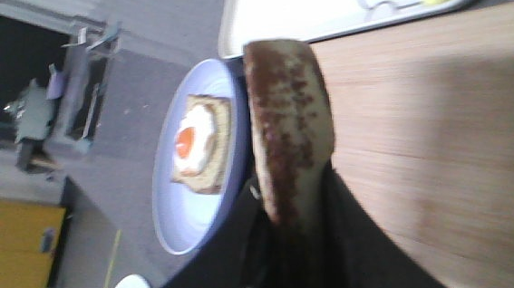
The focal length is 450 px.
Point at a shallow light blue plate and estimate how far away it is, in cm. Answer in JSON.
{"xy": [188, 216], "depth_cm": 53.3}
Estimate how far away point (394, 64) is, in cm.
29.0
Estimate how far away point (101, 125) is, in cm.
110.4
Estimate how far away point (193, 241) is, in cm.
48.6
